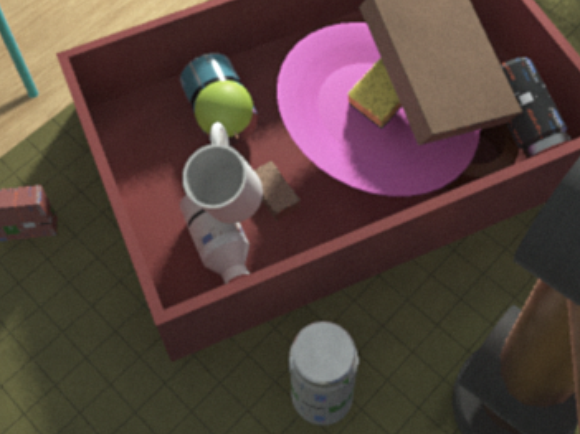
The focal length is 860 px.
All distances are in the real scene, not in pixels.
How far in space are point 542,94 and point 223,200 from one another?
0.410 meters

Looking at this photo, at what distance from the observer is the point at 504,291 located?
3.463 feet

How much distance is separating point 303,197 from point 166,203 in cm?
17.8

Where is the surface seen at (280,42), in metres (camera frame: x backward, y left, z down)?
(-1.234, 0.014, -0.255)

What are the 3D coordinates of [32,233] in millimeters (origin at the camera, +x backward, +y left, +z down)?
(-1088, 327, 21)

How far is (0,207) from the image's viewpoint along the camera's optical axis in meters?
1.024

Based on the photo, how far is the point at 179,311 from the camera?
922 millimetres

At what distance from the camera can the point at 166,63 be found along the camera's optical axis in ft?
3.857

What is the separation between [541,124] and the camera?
3.408 feet

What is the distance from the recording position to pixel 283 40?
1235 mm

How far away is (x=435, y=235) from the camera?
1040 millimetres

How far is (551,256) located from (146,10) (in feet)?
6.623

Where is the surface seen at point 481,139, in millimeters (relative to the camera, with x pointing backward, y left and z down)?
(-1151, -256, -104)

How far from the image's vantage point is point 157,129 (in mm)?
1168

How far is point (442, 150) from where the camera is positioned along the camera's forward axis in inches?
42.35
